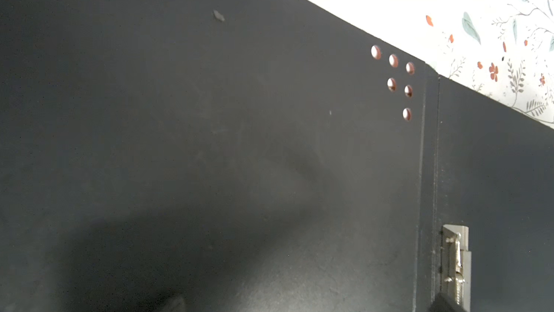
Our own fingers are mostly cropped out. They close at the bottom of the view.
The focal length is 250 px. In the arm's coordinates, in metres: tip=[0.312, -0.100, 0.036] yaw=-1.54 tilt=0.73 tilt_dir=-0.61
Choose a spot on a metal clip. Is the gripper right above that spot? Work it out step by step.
Metal clip: at (456, 234)
Where the gripper would land: (274, 281)
Offset right in the image ≈ 0.138 m
Offset up in the image ≈ 0.011 m
Image right, in the arm's axes = (cos(yaw), sin(yaw)) = (cos(-1.54), sin(-1.54)) = (0.031, -1.000)
Image up, in the arm's axes = (-sin(yaw), cos(yaw)) = (1.000, 0.031)
Move = offset right × image right + offset up × image up = 0.138 × (0.031, -1.000) + 0.011 × (1.000, 0.031) = (0.015, -0.138) m
Target = tip + move = (0.312, -0.100) + (0.015, -0.138) = (0.327, -0.238) m
Distance to move = √(0.015² + (-0.138)²) = 0.139 m
Lined up (within 0.02 m)? 0.139 ≥ 0.02, so no
